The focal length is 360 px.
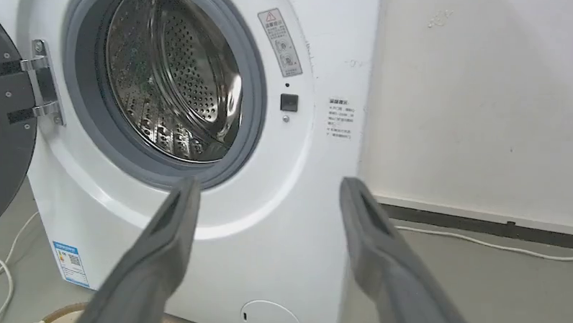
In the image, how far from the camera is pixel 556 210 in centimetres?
91.9

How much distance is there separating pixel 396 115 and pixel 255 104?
577 millimetres

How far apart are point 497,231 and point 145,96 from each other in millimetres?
947

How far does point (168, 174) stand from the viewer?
0.56 meters

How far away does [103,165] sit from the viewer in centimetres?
58.4

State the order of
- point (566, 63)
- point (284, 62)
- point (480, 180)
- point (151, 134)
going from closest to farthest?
point (284, 62), point (151, 134), point (566, 63), point (480, 180)

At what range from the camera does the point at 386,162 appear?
99.4cm

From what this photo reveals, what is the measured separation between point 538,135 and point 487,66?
207mm

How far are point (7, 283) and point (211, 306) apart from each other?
1.758 ft

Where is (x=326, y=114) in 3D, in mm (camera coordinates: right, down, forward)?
(46, -55, 419)

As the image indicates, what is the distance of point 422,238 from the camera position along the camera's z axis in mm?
975

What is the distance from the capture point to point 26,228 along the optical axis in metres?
0.95

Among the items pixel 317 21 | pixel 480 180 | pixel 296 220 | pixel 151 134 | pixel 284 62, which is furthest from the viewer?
pixel 480 180

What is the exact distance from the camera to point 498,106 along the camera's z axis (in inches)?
33.87

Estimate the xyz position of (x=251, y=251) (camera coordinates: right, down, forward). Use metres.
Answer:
(-0.054, 0.138, 0.542)

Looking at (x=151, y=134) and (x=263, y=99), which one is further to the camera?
(x=151, y=134)

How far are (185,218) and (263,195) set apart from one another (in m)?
0.42

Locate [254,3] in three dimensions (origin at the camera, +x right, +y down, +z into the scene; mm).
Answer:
(-37, -183, 409)

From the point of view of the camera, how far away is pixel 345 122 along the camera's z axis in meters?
0.42

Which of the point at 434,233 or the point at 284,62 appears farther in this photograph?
the point at 434,233

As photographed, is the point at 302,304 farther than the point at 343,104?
Yes

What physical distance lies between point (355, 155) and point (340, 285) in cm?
20.8

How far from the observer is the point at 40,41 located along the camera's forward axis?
20.24 inches
